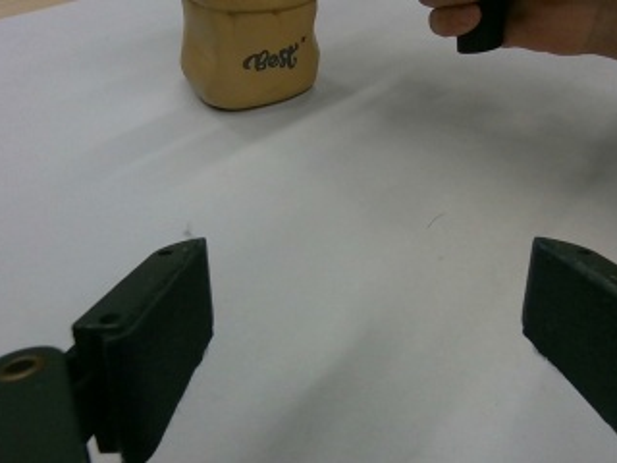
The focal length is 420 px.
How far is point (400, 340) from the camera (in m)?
0.164
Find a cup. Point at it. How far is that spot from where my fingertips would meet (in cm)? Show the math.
Where the fingertips would meet: at (373, 255), depth ≈ 11.2 cm
Cup: at (249, 51), depth ≈ 22.5 cm
Ahead = object depth - fingertip depth = 22.5 - 11.2 = 11.3 cm
Right of the fingertips ≈ -5.6 cm
Down from the fingertips ≈ -10.4 cm
Straight-line distance = sqrt(ahead^2 + right^2 + down^2) = sqrt(11.3^2 + (-5.6)^2 + (-10.4)^2) = 16.3 cm
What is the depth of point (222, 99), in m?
0.244
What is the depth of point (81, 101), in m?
0.252
